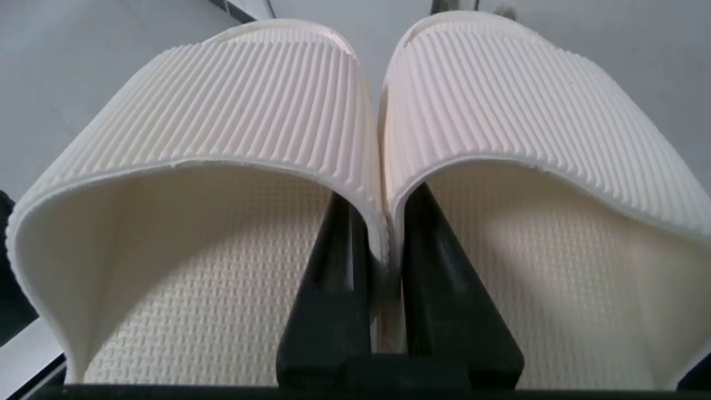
camera range to the surface at x=589, y=22 - 222 mm
distance camera to the surface at x=227, y=21 - 1348 mm
camera-to-surface at x=548, y=17 distance - 237 mm
